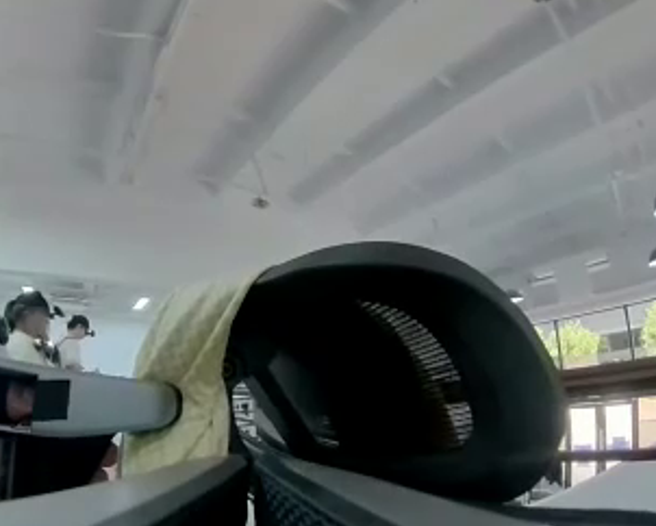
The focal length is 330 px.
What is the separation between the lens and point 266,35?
7.799 feet

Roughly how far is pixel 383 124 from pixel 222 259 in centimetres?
253.3

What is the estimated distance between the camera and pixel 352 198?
4.605m

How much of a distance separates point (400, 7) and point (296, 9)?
797 mm

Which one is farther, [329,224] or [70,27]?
[329,224]

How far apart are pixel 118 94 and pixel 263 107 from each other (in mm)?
1387

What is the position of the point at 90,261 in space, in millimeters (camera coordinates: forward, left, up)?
(3208, 2755, 65)

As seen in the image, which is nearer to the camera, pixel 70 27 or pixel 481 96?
pixel 70 27

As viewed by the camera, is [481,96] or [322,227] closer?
[481,96]

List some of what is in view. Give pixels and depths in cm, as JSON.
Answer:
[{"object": "clothing", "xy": [183, 357], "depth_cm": 14.9}]

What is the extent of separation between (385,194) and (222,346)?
15.209 feet

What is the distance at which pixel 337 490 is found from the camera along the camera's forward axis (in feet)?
0.253

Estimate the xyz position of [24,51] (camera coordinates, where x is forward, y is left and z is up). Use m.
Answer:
(1.693, 2.263, 1.791)

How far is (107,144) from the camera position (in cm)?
289.9

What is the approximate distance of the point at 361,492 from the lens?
77mm

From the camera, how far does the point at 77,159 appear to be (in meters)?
2.925

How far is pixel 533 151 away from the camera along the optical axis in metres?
3.803

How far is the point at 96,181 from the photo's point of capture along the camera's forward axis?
3340mm
